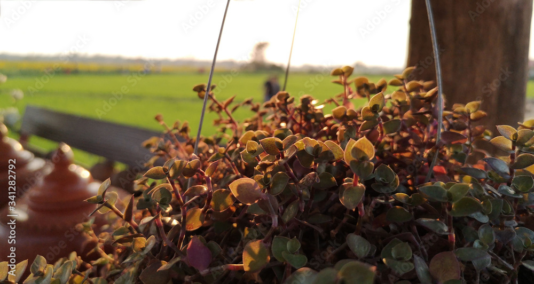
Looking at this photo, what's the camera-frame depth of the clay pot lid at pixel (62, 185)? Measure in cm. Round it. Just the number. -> 87
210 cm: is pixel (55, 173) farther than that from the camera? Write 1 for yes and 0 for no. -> 0
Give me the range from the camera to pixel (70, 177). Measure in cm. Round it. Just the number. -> 89
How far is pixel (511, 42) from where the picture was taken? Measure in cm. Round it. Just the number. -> 110
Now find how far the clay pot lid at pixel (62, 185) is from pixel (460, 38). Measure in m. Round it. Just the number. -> 0.99
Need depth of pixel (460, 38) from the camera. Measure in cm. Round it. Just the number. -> 113
